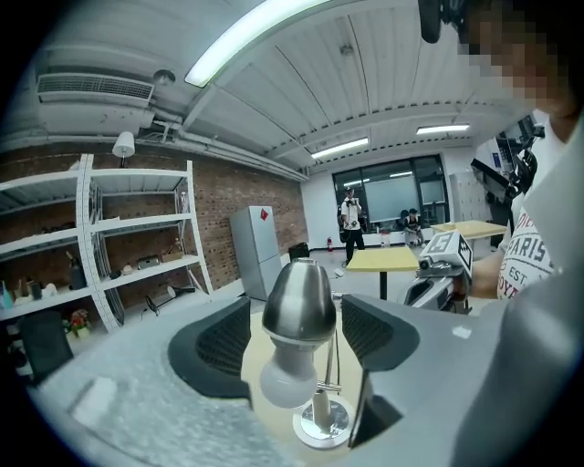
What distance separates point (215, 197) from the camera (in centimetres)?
199.1

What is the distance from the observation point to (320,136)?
221.8 cm

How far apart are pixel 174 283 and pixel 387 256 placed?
2420 millimetres

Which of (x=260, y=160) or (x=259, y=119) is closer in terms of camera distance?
(x=259, y=119)

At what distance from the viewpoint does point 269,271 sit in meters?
2.078

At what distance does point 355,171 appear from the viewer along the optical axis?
12.917ft

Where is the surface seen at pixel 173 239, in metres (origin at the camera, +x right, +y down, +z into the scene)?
(-1.467, 0.098, 1.395)

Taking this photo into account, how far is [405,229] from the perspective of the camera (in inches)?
125.04

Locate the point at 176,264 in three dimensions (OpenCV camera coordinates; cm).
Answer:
(-100.3, 29.1, 96.9)

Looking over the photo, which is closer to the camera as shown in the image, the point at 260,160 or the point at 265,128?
the point at 265,128

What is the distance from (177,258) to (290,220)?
305.0 cm

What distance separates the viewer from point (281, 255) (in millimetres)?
3354

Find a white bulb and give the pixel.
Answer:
(287, 384)

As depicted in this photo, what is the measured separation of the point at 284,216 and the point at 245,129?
7.301 ft

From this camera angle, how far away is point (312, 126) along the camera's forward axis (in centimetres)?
208.6

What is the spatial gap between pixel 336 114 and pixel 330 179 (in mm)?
2491

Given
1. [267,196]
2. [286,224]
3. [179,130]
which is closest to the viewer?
[179,130]

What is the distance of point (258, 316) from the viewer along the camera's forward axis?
2.204 ft
